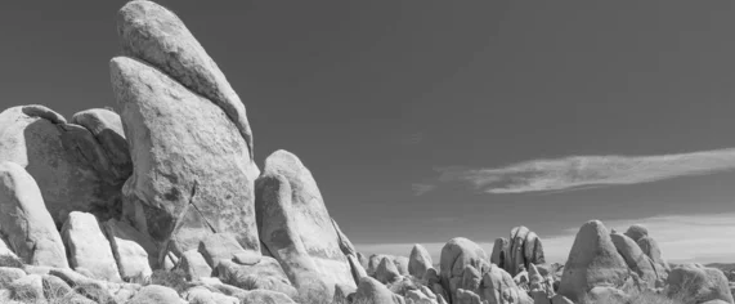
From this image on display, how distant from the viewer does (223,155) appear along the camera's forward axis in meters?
32.5

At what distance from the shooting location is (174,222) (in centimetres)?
2874

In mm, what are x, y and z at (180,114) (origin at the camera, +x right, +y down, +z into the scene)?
(-11783, -2395, 31457)

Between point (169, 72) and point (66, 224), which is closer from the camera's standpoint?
point (66, 224)

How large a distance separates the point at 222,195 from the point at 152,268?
6.24 meters

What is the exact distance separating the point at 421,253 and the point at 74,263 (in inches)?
1763

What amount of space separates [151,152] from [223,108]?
24.2 feet

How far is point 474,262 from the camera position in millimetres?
52292

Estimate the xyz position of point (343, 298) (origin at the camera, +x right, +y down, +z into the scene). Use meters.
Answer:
(-1.15, 6.87, 23.50)

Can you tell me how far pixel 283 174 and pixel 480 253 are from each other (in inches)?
1086

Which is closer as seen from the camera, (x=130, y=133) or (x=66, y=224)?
(x=66, y=224)

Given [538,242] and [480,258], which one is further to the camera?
[538,242]

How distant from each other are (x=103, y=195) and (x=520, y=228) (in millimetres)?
52158

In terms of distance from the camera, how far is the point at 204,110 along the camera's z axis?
3344 centimetres

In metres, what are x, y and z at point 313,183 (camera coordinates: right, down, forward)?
(-4.36, 2.54, 40.25)

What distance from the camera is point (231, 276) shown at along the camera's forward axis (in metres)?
23.9

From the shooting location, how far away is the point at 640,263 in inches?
1317

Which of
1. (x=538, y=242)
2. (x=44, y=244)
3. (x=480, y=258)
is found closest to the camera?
(x=44, y=244)

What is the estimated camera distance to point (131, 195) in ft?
96.1

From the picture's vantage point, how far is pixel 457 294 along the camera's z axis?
47040mm

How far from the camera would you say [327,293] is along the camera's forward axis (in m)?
29.6

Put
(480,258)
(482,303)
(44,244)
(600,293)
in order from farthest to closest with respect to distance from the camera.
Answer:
(480,258) → (482,303) → (600,293) → (44,244)

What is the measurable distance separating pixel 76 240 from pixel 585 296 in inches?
1031
